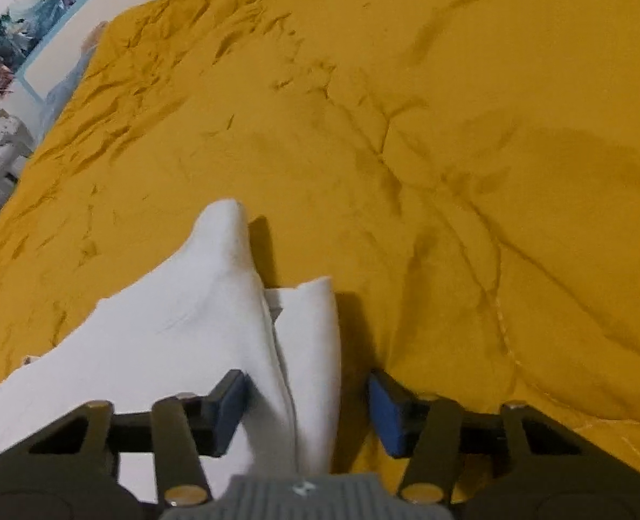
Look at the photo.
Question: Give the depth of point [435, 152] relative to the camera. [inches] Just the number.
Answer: 7.0

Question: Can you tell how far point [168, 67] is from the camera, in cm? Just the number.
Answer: 88.2

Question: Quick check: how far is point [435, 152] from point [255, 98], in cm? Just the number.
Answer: 22.6

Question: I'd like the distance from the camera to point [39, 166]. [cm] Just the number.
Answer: 96.8

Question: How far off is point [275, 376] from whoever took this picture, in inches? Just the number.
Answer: 5.0

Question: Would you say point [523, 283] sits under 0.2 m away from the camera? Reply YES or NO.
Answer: YES.

